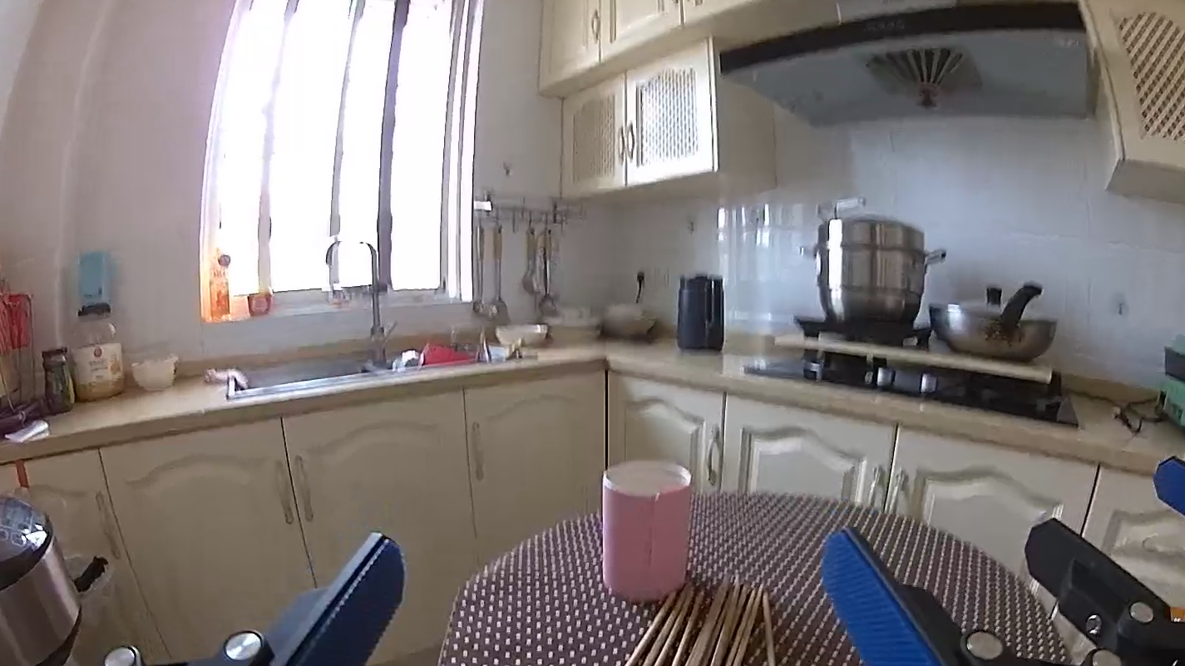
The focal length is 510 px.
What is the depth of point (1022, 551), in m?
0.663
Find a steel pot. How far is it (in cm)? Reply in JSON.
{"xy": [870, 273], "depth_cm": 105.4}
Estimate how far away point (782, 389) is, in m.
1.034
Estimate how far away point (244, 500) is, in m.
0.837
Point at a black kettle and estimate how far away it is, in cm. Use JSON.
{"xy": [701, 311], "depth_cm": 150.9}
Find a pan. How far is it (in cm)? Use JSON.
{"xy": [994, 329], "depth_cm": 79.6}
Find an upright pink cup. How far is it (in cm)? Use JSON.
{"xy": [645, 530], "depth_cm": 43.8}
